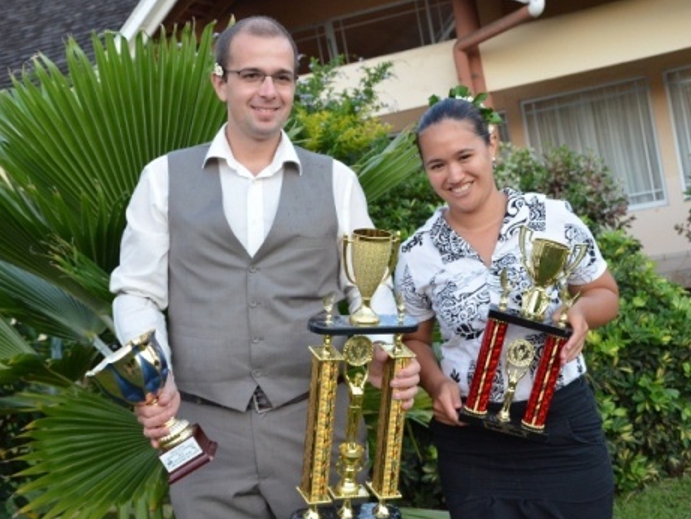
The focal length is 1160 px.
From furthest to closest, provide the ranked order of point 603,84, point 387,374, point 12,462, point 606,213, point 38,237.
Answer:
point 603,84 → point 606,213 → point 12,462 → point 38,237 → point 387,374

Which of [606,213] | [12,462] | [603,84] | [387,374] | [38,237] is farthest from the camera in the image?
[603,84]

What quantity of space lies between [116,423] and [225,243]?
0.81 metres

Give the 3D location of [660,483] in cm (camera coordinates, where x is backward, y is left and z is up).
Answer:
(-559, -152, -108)

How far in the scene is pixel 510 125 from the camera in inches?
537

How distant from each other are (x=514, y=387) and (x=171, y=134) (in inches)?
65.0

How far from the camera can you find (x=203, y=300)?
2.86 m

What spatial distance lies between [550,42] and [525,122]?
171 cm

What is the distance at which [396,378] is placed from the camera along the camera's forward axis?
8.88 feet

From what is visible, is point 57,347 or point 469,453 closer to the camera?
point 469,453

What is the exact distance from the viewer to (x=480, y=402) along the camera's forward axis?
2.81 meters

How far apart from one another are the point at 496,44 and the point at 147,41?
8.75 m

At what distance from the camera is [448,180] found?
2.85m

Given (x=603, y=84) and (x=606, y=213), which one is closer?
(x=606, y=213)

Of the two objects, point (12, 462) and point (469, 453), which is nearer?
point (469, 453)

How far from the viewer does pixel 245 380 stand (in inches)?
113

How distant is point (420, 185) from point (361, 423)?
252 centimetres

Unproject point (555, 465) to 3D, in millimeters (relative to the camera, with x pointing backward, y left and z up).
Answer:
(-2888, -525, -515)

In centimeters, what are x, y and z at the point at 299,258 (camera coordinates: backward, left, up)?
(-288, 12, 0)

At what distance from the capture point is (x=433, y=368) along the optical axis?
2.94 meters

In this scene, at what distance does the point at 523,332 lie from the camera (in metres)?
2.83

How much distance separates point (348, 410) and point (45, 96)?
5.45 ft

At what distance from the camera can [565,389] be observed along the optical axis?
2.93m
